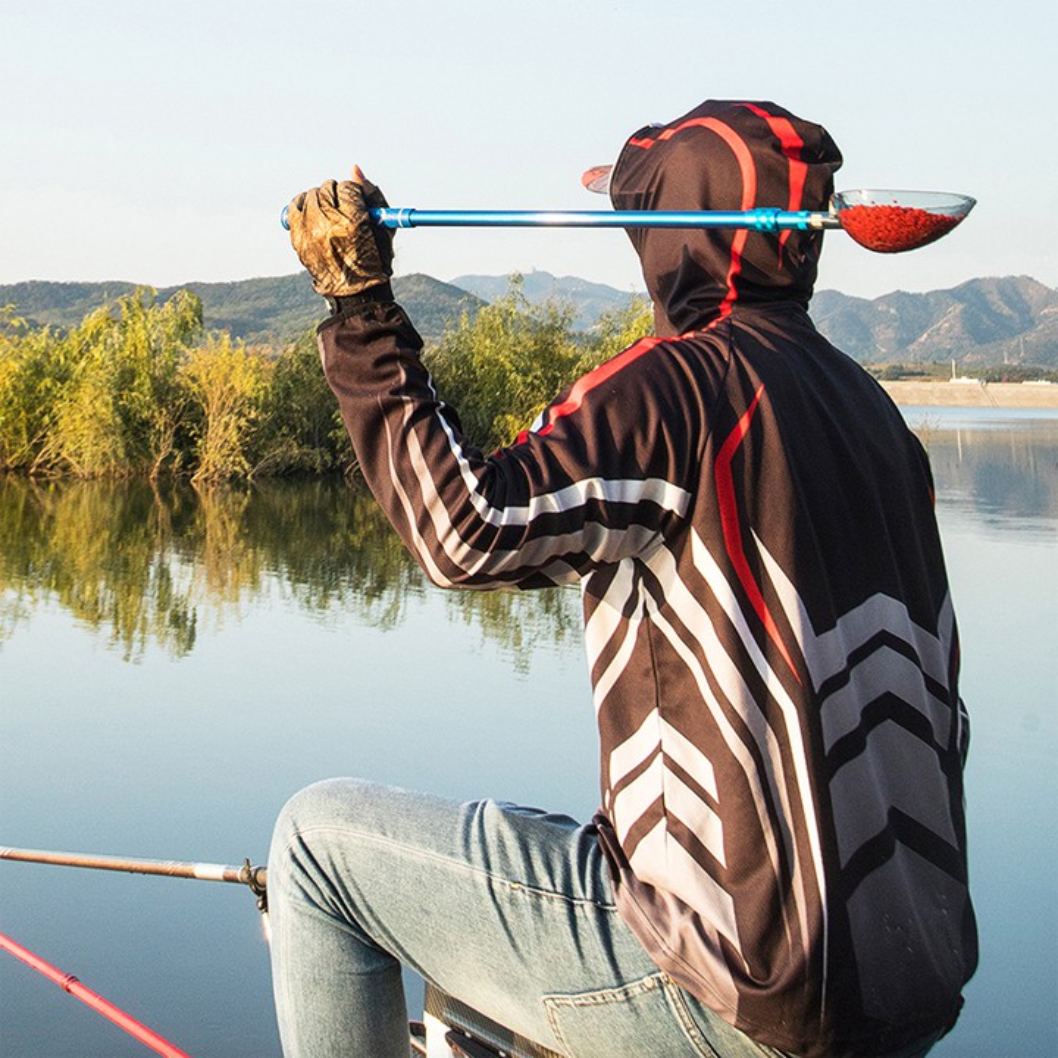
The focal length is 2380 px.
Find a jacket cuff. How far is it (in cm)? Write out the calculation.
Pixel: (360, 299)
Edges: (329, 307), (391, 291)
Size in pixels = sqrt((391 - 329)^2 + (307 - 291)^2) = 64 px
True size: about 5.8 cm
Depth = focal length * true size / size in pixels = 2380 * 5.8 / 64 = 215.7 cm
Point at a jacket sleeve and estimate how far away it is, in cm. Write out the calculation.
Pixel: (516, 485)
Edges: (328, 382), (678, 517)
Size in pixels = sqrt((678 - 328)^2 + (517 - 382)^2) = 375 px
True size: about 32.3 cm
Depth = focal length * true size / size in pixels = 2380 * 32.3 / 375 = 205.0 cm
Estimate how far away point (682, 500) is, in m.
2.043
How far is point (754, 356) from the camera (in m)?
2.095
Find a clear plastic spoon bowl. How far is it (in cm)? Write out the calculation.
Pixel: (900, 216)
Edges: (838, 219), (973, 206)
Size in pixels = sqrt((973 - 838)^2 + (219 - 206)^2) = 136 px
True size: about 12.8 cm
Depth = focal length * true size / size in pixels = 2380 * 12.8 / 136 = 224.0 cm
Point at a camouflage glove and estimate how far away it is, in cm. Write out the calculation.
Pixel: (341, 237)
Edges: (328, 181), (356, 293)
Size in pixels = sqrt((356 - 328)^2 + (293 - 181)^2) = 115 px
True size: about 10.5 cm
Depth = focal length * true size / size in pixels = 2380 * 10.5 / 115 = 217.3 cm
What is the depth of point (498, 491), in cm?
203.8
